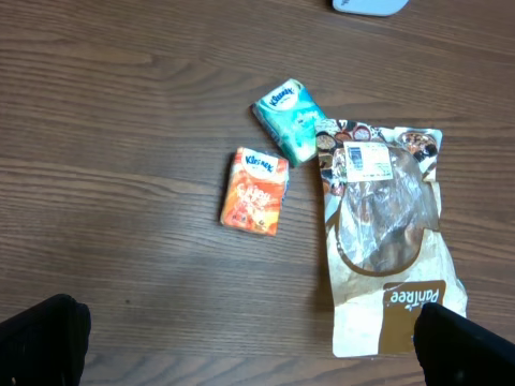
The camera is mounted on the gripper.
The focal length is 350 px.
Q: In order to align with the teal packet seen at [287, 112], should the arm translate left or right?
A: That's right.
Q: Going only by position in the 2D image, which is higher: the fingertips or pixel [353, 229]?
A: Pixel [353, 229] is higher in the 2D image.
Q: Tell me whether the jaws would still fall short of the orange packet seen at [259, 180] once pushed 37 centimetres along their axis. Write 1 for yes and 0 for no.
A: 0
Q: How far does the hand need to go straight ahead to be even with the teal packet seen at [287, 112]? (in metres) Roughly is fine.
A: The teal packet seen at [287, 112]: 0.27 metres.
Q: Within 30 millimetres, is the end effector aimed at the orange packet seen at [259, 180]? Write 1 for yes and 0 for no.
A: 0
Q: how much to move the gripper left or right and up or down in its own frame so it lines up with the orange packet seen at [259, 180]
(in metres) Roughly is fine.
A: Go 0.01 metres right and 0.06 metres down.
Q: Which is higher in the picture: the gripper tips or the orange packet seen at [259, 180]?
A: In the picture, the orange packet seen at [259, 180] appears higher than the gripper tips.
